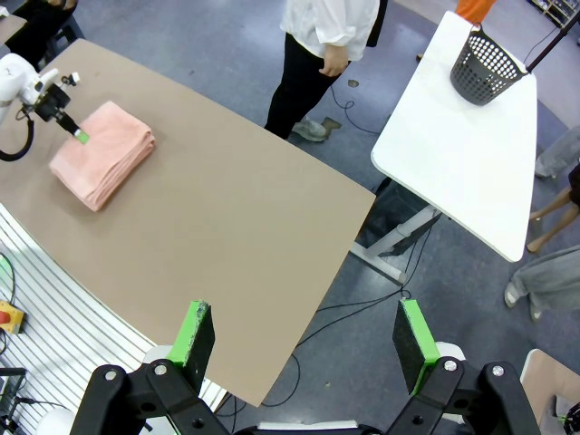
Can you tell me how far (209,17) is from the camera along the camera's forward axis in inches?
86.21

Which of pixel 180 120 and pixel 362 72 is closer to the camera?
pixel 180 120

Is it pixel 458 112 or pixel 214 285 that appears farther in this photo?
pixel 458 112

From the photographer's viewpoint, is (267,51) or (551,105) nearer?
(267,51)

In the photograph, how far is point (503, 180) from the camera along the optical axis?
0.962 m

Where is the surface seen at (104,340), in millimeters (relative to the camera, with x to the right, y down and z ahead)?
(-498, 314, 738)

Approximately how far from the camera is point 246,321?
0.691 m

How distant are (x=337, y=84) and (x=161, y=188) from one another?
5.608ft

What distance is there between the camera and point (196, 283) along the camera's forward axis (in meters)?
0.701

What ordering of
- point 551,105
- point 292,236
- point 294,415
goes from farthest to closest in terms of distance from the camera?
point 551,105 > point 294,415 > point 292,236

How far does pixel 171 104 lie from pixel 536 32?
3.446 meters

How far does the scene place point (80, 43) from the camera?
0.892 meters

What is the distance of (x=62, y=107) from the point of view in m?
0.649

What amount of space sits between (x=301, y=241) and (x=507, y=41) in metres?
3.241

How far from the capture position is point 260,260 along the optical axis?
740 millimetres

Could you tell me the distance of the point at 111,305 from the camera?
650 mm

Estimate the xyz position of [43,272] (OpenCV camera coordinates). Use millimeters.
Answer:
(-728, 146, 763)

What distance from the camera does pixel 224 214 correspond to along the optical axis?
2.508 feet

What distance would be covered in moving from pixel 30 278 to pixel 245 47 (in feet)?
6.606

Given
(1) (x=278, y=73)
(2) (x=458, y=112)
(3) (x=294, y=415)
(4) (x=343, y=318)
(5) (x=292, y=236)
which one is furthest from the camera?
(1) (x=278, y=73)

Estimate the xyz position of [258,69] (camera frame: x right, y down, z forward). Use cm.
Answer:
(-22.0, -103.6, 204.5)

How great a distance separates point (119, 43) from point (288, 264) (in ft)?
7.650

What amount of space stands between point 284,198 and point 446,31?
1.191 meters
